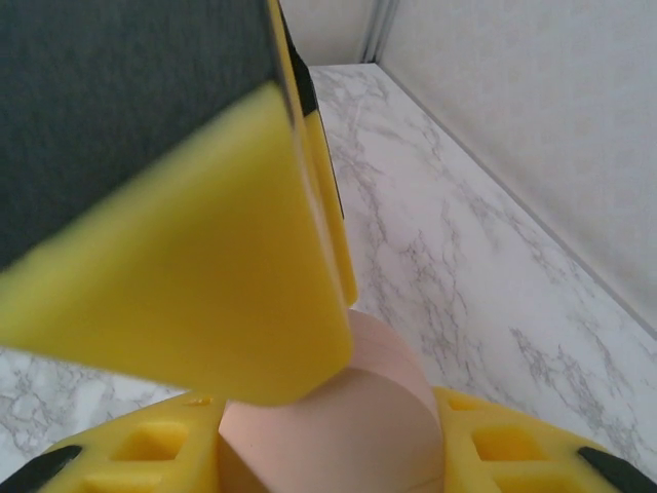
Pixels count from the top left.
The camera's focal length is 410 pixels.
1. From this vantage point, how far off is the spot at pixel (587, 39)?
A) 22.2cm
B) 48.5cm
B
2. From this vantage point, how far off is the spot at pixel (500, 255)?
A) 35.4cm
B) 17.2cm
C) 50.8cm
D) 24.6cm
C
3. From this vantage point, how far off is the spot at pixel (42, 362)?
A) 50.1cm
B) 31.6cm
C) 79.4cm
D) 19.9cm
B
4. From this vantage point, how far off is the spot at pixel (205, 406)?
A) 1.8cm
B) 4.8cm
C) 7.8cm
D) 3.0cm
C
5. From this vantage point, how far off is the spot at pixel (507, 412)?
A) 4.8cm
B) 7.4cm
B
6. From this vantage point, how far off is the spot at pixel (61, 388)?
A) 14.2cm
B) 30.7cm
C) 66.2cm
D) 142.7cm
B
